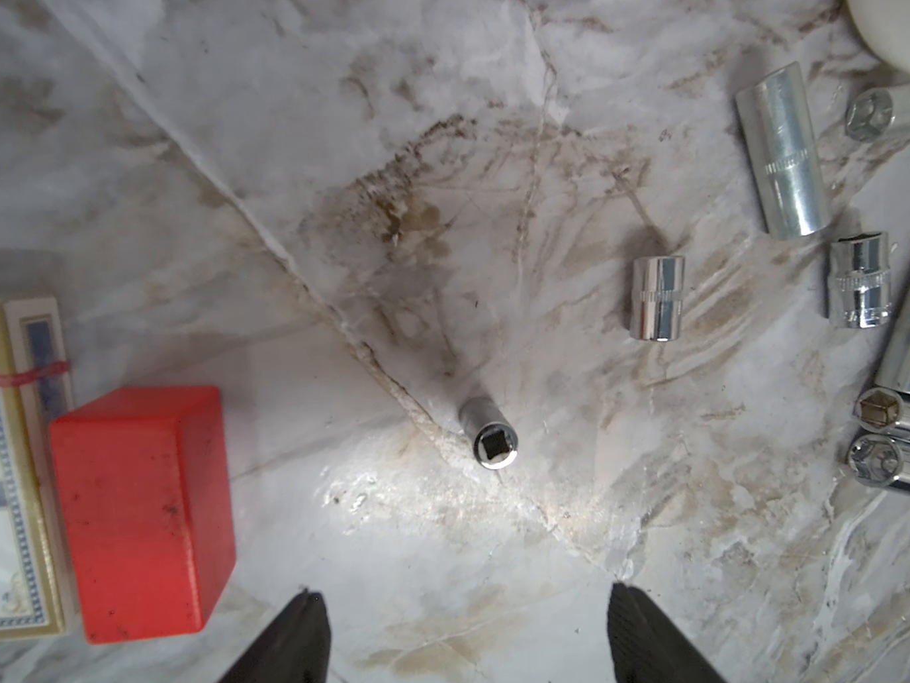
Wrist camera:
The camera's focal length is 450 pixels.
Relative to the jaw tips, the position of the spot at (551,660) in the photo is lower.
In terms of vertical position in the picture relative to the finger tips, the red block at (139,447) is further up.
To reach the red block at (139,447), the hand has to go left.
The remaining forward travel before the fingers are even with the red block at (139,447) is 1 inch.
